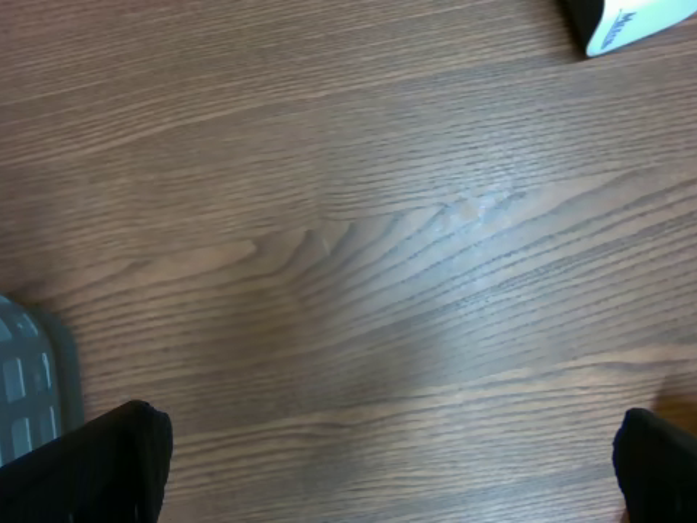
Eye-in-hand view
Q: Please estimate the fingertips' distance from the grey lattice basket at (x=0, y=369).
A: Approx. 238 mm.
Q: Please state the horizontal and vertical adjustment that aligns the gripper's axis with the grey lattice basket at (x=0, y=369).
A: Left 193 mm and down 79 mm.
